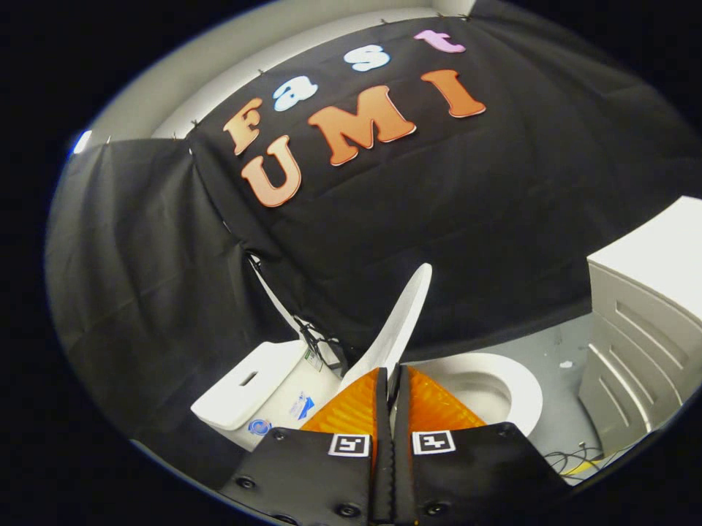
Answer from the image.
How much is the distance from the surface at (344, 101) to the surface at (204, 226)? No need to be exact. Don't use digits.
one thousand one hundred forty-one millimetres
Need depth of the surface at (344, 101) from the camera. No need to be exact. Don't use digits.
eight hundred eight millimetres
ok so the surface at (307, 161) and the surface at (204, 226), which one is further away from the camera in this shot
the surface at (204, 226)
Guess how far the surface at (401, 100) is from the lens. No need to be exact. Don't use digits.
seven hundred forty millimetres
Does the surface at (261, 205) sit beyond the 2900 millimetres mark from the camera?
no
